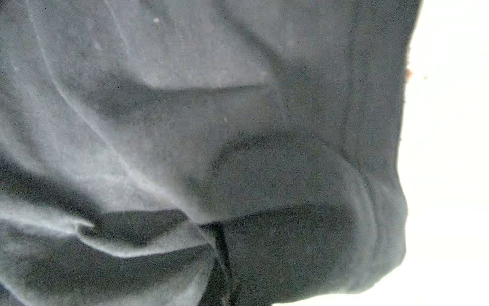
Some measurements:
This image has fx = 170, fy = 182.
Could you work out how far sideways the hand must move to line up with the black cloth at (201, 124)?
0.7 inches to the left to line up with the black cloth.
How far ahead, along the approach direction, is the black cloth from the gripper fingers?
About 0.9 inches along the axis.
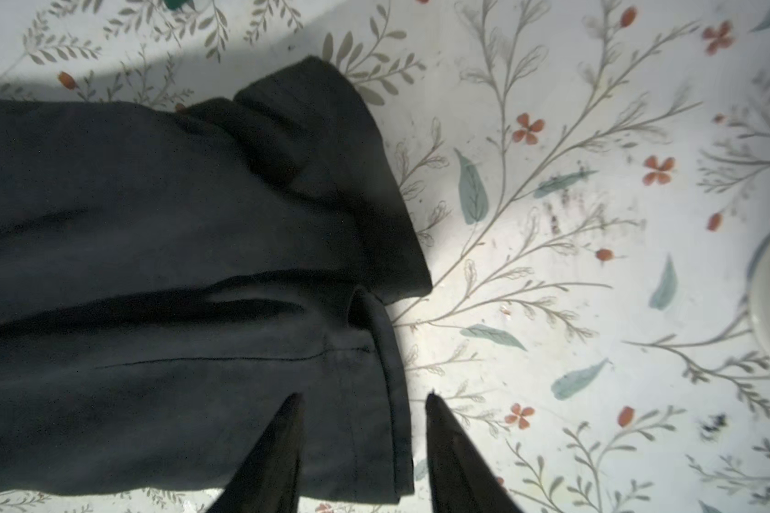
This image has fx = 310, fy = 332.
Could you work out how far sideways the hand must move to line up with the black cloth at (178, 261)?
3.6 inches to the left to line up with the black cloth at (178, 261).
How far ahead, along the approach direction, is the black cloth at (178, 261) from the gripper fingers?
About 2.8 inches along the axis.
